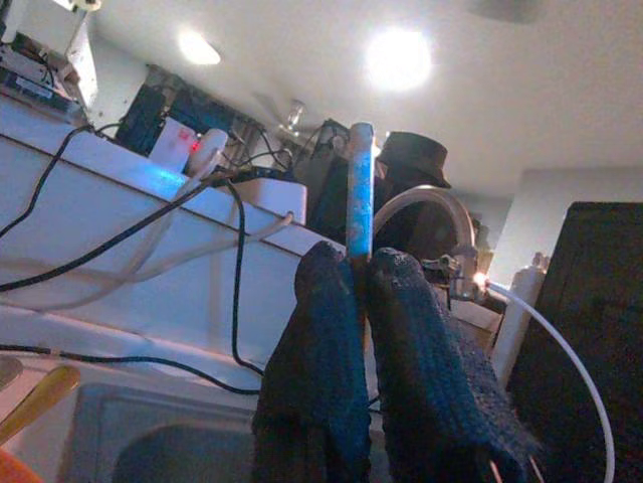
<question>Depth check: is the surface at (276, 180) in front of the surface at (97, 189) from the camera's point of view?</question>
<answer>no</answer>
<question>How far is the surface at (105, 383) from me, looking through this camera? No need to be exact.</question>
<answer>Approximately 41 cm.</answer>
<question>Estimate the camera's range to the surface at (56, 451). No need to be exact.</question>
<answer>30 cm.</answer>
